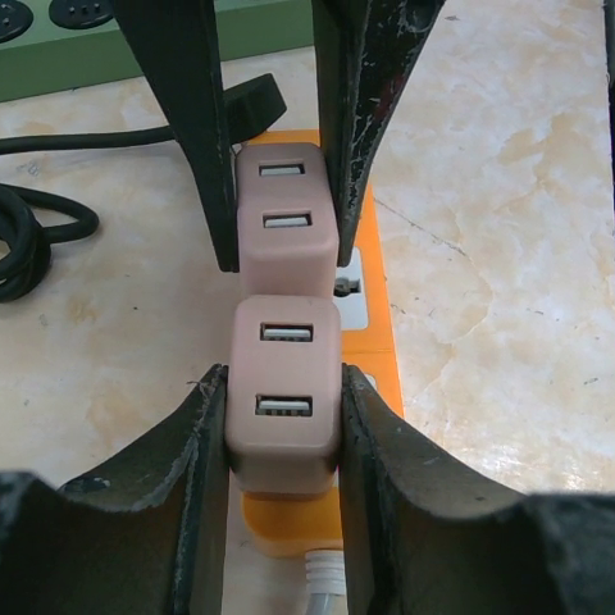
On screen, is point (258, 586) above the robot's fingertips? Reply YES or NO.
NO
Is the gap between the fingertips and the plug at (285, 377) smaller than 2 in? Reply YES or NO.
YES
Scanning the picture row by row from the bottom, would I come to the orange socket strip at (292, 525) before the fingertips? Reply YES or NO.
YES
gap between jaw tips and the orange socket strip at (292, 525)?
approx. 38 mm
